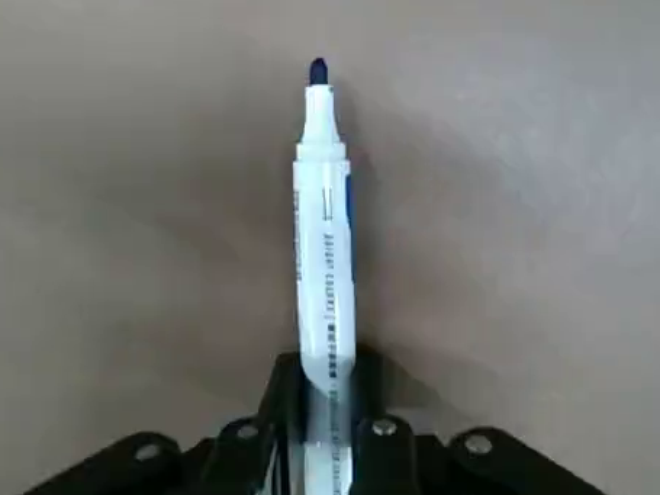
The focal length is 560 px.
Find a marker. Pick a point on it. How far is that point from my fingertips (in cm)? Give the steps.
Where the fingertips would meet: at (333, 379), depth ~ 15.6 cm
Marker: at (322, 225), depth ~ 13.3 cm
Forward = object depth - fingertip depth = 13.3 - 15.6 = -2.3 cm
Right of the fingertips ~ -0.1 cm
Down from the fingertips ~ -4.4 cm
Total distance = sqrt(forward**2 + right**2 + down**2) = sqrt((-2.3)**2 + (-0.1)**2 + (-4.4)**2) = 5.0 cm
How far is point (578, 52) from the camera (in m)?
0.145
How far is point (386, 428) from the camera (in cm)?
10.7
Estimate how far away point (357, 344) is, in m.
0.154
